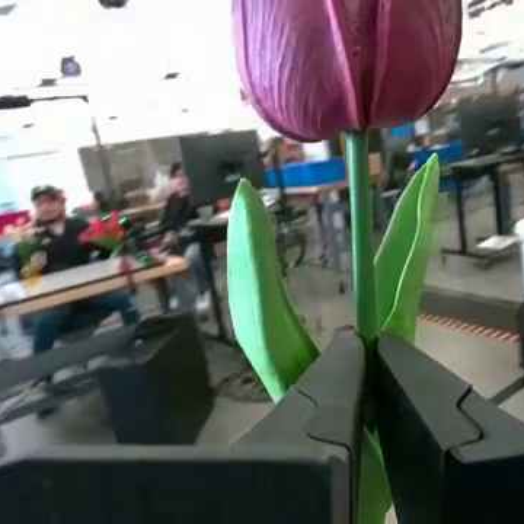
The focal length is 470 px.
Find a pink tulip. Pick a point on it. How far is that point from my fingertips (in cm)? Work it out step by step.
Where the fingertips would meet: at (369, 348), depth: about 11.0 cm
Pink tulip: at (345, 60), depth: about 8.4 cm
Ahead = object depth - fingertip depth = 8.4 - 11.0 = -2.6 cm
Right of the fingertips: about -0.7 cm
Down from the fingertips: about -5.6 cm
Distance = sqrt(ahead^2 + right^2 + down^2) = sqrt((-2.6)^2 + (-0.7)^2 + (-5.6)^2) = 6.2 cm
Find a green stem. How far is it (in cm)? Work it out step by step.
Position in the image: (355, 137)
Edges: (355, 131), (369, 347)
Span in the image = sqrt((369 - 355)^2 + (347 - 131)^2) = 216 px
Physical span: about 4.4 cm
Depth = focal length * physical span / span in the image = 470 * 4.4 / 216 = 9.6 cm
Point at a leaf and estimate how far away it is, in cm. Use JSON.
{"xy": [271, 334], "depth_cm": 10.6}
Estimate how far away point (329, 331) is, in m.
3.399
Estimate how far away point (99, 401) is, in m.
2.804
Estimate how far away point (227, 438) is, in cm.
229.3
